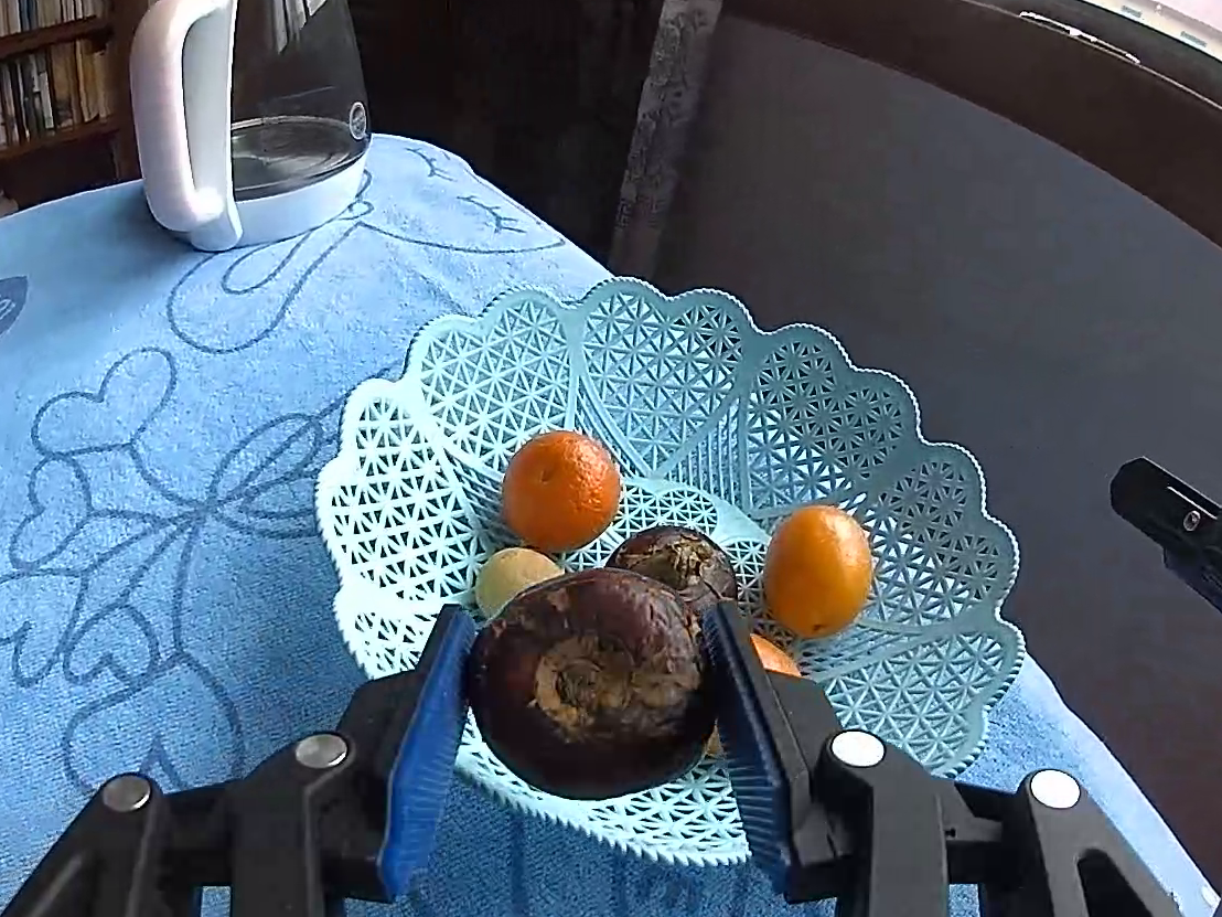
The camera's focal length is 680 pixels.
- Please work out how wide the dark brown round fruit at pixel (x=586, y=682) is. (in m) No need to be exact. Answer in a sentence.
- Side to side, the width of the dark brown round fruit at pixel (x=586, y=682) is about 0.04 meters.
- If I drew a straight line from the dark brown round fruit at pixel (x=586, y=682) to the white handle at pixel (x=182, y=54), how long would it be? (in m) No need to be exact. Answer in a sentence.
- Between the dark brown round fruit at pixel (x=586, y=682) and the white handle at pixel (x=182, y=54), the distance is 0.35 meters.
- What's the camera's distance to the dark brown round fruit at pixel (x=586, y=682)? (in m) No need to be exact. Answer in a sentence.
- From where the picture was taken, the dark brown round fruit at pixel (x=586, y=682) is about 0.10 meters away.
